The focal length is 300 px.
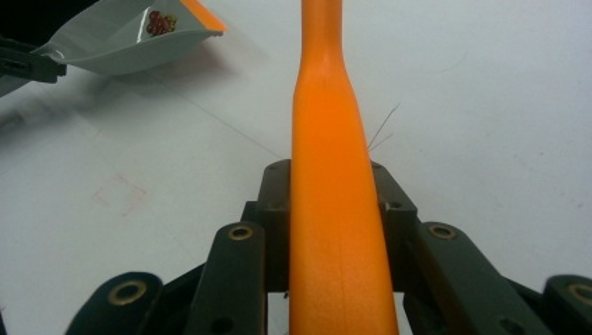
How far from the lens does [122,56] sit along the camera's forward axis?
0.29 m

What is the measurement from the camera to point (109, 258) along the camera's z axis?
0.673ft

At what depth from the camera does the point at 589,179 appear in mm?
173

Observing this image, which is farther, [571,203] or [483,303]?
[571,203]

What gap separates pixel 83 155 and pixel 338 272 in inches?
11.62

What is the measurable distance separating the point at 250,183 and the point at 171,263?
74 mm

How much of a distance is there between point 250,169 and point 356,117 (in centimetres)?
14.4

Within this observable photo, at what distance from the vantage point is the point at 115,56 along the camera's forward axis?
284 millimetres

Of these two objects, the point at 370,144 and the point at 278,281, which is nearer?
the point at 278,281

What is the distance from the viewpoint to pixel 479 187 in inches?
7.23

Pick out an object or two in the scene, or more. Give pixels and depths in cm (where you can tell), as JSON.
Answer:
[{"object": "orange handle", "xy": [333, 196], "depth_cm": 7.8}, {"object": "dustpan", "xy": [119, 46]}]

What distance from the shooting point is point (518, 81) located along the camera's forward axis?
22.8 centimetres

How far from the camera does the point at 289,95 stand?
0.887 feet

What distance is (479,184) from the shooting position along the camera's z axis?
185 millimetres

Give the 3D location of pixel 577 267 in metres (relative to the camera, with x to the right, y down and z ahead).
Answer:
(0.139, 0.050, 0.149)

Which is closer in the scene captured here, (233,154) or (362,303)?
(362,303)

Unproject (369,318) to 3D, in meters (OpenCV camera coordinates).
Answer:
(0.015, 0.031, 0.061)

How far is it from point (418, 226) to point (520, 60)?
24.4 cm
